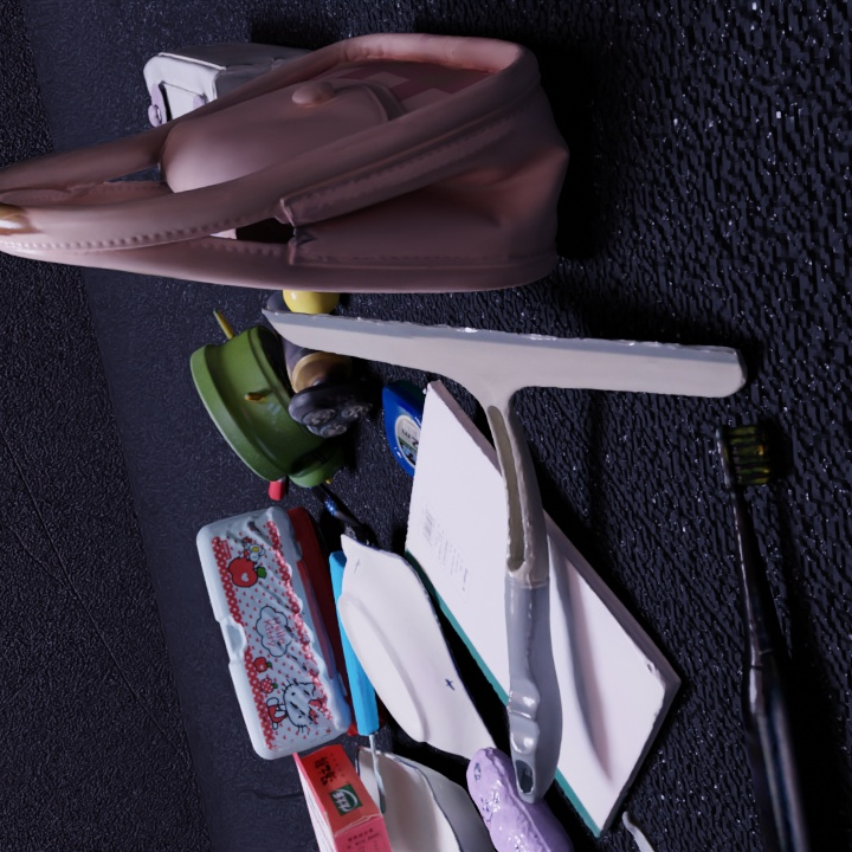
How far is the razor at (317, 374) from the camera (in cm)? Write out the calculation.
Edges: (302, 291), (334, 438)
Physical size across the view ~ 11.1 cm
Size in the image = sqrt((334 - 302)**2 + (438 - 291)**2) = 150 px
Focal length ~ 1090 px
Depth = focal length * physical size / size in the image = 1090 * 11.1 / 150 = 80.7 cm
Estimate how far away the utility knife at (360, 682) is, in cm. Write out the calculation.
Edges: (335, 551), (385, 812)
Physical size across the view ~ 20.4 cm
Size in the image = sqrt((385 - 335)**2 + (812 - 551)**2) = 266 px
Depth = focal length * physical size / size in the image = 1090 * 20.4 / 266 = 83.6 cm
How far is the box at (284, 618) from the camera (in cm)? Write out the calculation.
Edges: (245, 512), (309, 750)
Physical size across the view ~ 20.7 cm
Size in the image = sqrt((309 - 245)**2 + (750 - 512)**2) = 246 px
Depth = focal length * physical size / size in the image = 1090 * 20.7 / 246 = 91.7 cm
